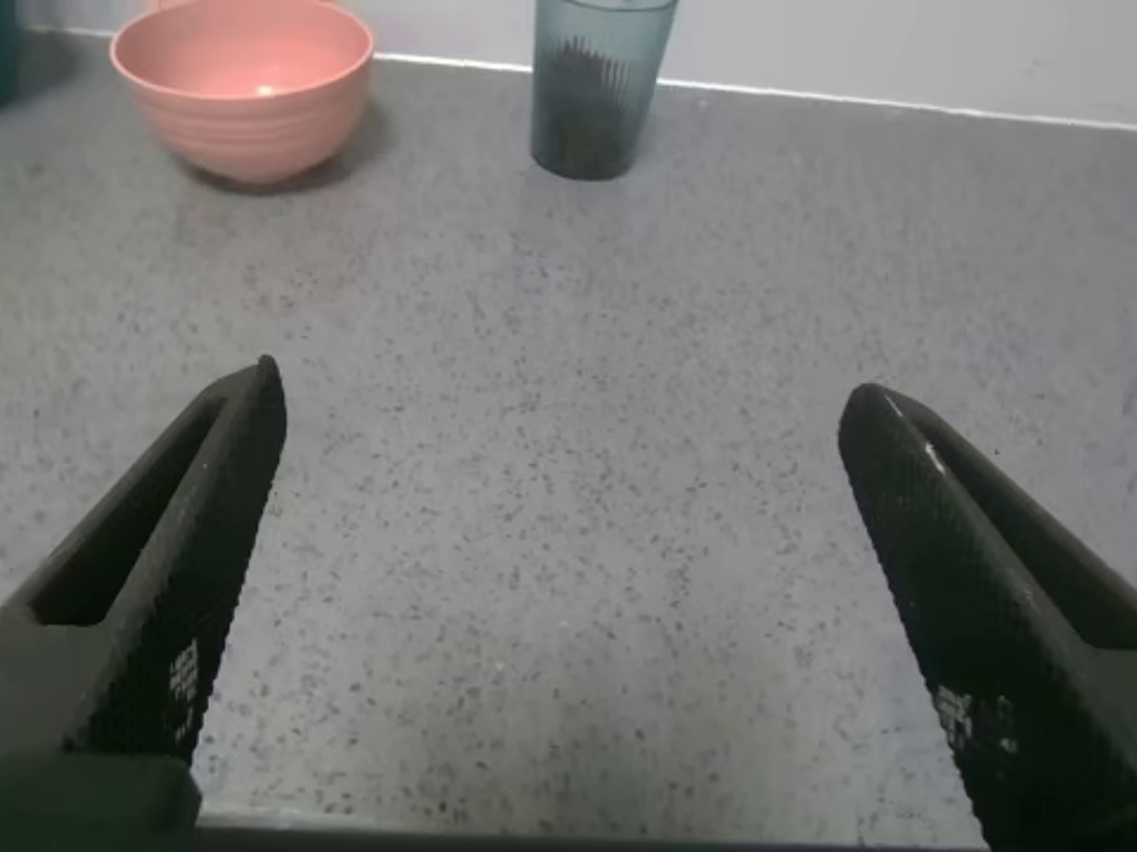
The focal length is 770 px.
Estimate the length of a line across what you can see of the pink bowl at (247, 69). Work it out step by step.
True span ≈ 12.2 cm
Edges: (136, 92), (365, 92)
Span in the image = 365 - 136 = 229 px
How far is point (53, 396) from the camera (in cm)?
34.9
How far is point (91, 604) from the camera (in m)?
0.08
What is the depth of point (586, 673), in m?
0.28
